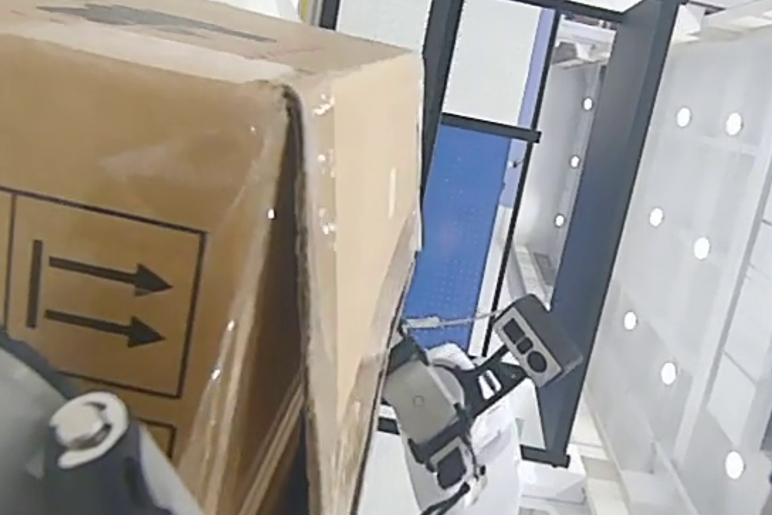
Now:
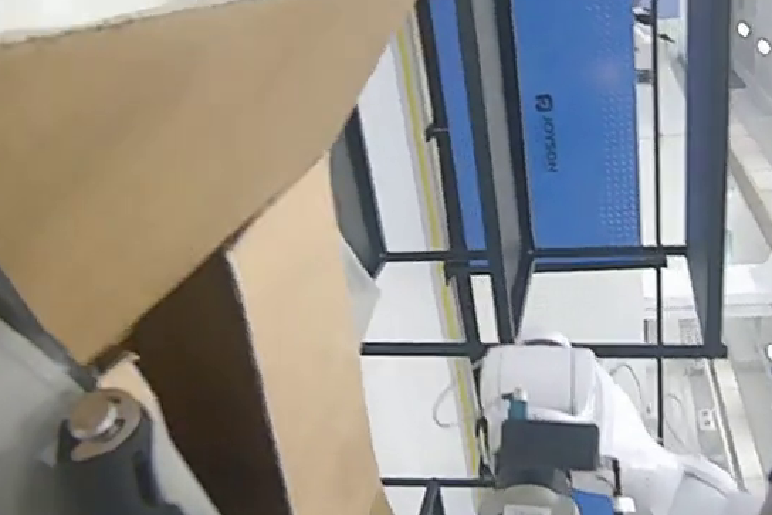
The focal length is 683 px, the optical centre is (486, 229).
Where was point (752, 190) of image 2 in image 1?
hidden
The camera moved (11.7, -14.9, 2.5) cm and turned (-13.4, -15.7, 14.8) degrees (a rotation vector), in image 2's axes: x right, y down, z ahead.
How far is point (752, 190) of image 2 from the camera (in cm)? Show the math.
Match in image 1: hidden, so can't triangulate
Depth by eye ≈ 655.1 cm
